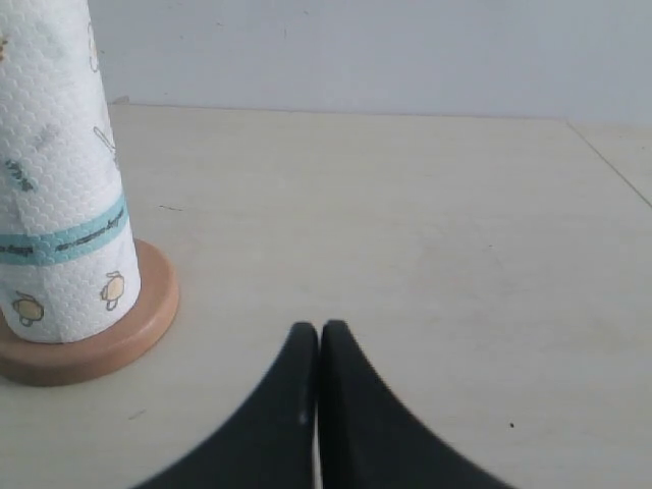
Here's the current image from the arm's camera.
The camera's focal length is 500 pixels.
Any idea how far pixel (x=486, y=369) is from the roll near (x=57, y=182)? 0.273 meters.
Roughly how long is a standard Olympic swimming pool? About 50 metres.
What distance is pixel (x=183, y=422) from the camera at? 0.287 meters.
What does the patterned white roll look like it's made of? It looks like it's made of quilted paper.
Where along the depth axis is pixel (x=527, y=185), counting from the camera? 0.530 meters.
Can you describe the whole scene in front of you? A light-coloured, mostly empty tabletop fills most of the view, with a plain pale wall behind it. On the left, a white paper roll with small printed pictures and a blue band stands on a round brown base. The dark tips of a gripper reach in from the bottom of the view.
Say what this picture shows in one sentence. A patterned paper towel roll stands on a round brown base at the left of a pale table, with a dark gripper at the bottom edge.
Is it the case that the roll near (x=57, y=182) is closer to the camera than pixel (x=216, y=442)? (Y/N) N.
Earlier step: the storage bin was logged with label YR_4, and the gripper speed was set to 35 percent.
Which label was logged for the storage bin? The storage bin was logged with the label YR_4.
